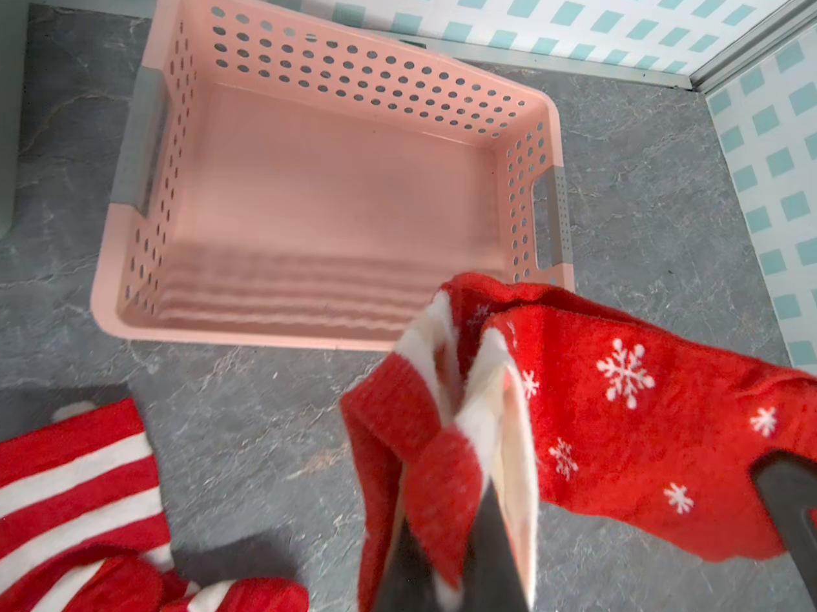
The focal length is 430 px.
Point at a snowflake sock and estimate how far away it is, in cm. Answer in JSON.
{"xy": [645, 416], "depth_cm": 14.5}
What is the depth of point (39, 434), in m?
0.232
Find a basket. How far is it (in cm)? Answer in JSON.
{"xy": [330, 163], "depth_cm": 36.3}
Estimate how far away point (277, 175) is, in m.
0.342
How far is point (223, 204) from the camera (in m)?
0.320
